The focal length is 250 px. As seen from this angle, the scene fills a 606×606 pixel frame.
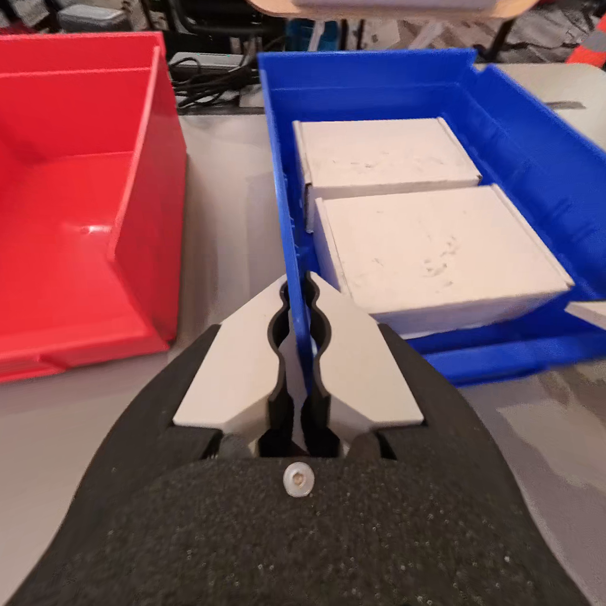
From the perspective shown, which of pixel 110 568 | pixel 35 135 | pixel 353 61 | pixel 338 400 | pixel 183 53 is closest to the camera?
pixel 110 568

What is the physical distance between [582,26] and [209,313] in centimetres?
485.3

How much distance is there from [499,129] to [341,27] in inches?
93.72

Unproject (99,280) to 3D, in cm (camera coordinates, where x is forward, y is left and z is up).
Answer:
(22.3, 17.8, 2.0)

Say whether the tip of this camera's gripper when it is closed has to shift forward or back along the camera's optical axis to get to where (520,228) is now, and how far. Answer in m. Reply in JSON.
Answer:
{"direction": "forward", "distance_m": 0.038}

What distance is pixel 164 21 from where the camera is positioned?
1811mm

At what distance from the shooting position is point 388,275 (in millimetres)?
168

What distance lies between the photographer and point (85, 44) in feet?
0.779

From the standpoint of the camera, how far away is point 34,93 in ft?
0.843

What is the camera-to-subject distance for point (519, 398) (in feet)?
0.610

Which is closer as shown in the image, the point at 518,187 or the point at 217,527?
the point at 217,527

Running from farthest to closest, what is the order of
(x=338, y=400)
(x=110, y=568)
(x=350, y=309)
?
(x=350, y=309) → (x=338, y=400) → (x=110, y=568)

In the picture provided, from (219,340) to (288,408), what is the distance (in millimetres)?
108

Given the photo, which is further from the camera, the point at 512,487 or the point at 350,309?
the point at 350,309

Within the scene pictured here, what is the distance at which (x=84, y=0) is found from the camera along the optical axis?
7.618 ft

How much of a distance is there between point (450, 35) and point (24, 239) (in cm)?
373.6

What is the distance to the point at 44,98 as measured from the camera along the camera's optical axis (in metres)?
0.261

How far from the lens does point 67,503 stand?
0.487 ft

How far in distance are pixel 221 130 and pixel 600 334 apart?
43.6cm

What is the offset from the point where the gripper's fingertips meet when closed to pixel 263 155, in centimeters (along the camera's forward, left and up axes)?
(17.4, 5.1, 17.5)

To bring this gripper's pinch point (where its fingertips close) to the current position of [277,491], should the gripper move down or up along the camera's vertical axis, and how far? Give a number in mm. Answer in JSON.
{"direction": "down", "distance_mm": 50}

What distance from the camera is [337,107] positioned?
266 millimetres

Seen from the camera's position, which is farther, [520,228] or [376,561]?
[520,228]

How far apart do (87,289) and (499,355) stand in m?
0.307

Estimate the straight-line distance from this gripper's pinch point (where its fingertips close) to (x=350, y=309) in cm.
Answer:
5.5

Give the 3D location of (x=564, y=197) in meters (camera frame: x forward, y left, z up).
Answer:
(0.179, -0.185, 0.075)

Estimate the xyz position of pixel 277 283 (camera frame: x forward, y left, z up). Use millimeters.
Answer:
(120, 12, 9)
